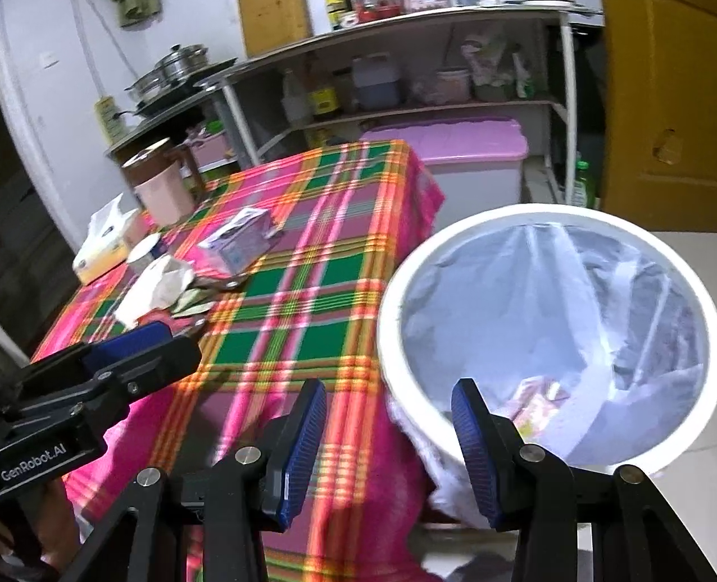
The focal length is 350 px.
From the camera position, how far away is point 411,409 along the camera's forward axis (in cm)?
17.3

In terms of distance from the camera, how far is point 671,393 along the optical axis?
158mm

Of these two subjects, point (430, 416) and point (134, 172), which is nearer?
point (430, 416)

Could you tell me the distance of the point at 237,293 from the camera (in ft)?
1.028

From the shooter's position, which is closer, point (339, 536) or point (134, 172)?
point (339, 536)

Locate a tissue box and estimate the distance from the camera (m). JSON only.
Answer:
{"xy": [102, 245], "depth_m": 0.450}

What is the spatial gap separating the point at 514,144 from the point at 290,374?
0.894m

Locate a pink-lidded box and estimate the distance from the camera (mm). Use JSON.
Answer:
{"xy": [462, 155], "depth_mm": 842}

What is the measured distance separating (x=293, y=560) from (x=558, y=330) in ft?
1.017

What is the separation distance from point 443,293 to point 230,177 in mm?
478

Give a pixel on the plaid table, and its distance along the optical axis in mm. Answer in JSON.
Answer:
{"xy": [304, 312], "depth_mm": 267}

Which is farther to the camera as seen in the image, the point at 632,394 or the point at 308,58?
the point at 308,58

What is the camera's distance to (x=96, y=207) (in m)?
1.167

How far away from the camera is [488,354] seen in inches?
12.24

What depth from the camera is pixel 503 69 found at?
0.902 m

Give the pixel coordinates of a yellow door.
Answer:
(686, 77)

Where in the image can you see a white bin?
(670, 447)

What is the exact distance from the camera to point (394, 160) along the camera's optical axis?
0.441 meters

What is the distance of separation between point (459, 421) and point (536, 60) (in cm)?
131.8

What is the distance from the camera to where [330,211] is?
0.377 metres

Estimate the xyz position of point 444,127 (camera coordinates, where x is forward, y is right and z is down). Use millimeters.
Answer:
(1030, 274, -545)

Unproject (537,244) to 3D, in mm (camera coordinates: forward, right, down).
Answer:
(283, 162, -43)
